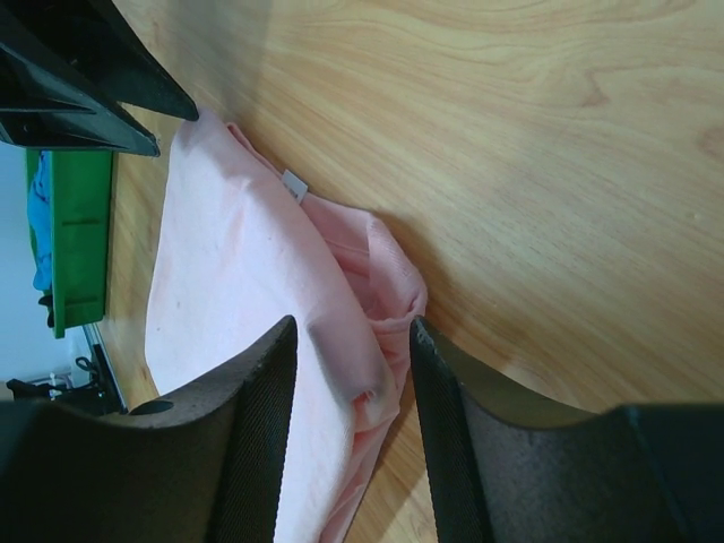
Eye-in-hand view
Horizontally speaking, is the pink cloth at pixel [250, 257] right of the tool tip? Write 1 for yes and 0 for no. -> 0
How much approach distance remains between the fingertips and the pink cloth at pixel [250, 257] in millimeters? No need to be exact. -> Roughly 57 mm ahead of the tips.
